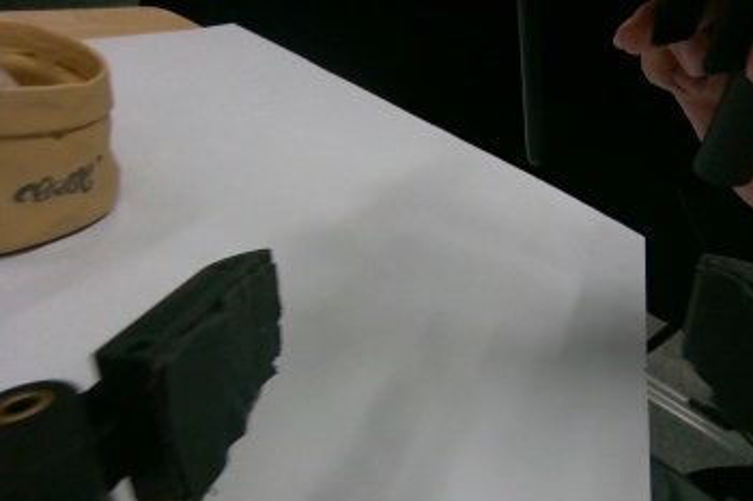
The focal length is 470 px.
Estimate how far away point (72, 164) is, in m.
0.207
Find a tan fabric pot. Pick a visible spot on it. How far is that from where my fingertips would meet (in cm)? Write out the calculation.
Where the fingertips would meet: at (478, 289), depth ~ 11.4 cm
Tan fabric pot: at (44, 138), depth ~ 19.1 cm
Forward = object depth - fingertip depth = 19.1 - 11.4 = 7.7 cm
Right of the fingertips ~ -17.3 cm
Down from the fingertips ~ -5.7 cm
Straight-line distance = sqrt(forward**2 + right**2 + down**2) = sqrt(7.7**2 + (-17.3)**2 + (-5.7)**2) = 19.8 cm
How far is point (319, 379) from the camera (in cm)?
21.8
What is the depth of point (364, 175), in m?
0.372
